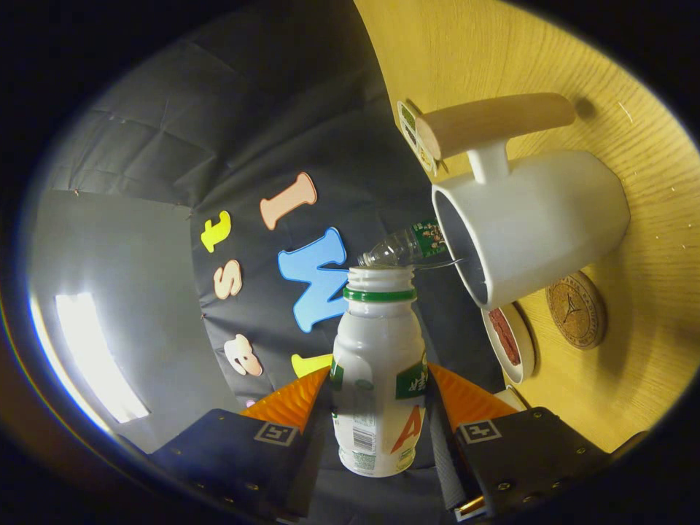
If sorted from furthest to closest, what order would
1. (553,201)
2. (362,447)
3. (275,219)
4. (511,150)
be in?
(275,219) → (511,150) → (362,447) → (553,201)

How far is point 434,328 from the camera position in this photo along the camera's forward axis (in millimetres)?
662

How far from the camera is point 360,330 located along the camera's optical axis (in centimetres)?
10.2

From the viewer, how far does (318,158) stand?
93.6 centimetres

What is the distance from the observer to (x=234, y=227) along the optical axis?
3.559 ft

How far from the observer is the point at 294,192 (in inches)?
37.79

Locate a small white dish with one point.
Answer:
[510, 341]

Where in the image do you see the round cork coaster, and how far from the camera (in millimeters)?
(576, 310), 99 millimeters

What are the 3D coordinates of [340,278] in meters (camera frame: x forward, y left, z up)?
(0.819, 0.032, -0.064)

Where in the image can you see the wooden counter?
(645,343)

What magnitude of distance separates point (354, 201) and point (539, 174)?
81.3cm

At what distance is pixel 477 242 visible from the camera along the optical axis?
6.8cm

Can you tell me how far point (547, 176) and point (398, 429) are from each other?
0.150 meters

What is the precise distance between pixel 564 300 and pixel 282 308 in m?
0.911

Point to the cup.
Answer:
[536, 223]

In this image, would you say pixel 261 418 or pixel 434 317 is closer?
pixel 261 418

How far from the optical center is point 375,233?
2.603 feet

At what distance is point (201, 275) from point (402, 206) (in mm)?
1143

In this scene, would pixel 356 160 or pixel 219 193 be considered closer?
pixel 356 160

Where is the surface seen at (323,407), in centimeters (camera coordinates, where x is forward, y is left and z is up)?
(9.6, 1.6, -8.0)

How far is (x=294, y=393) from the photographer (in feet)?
0.323

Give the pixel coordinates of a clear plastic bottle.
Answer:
(405, 247)
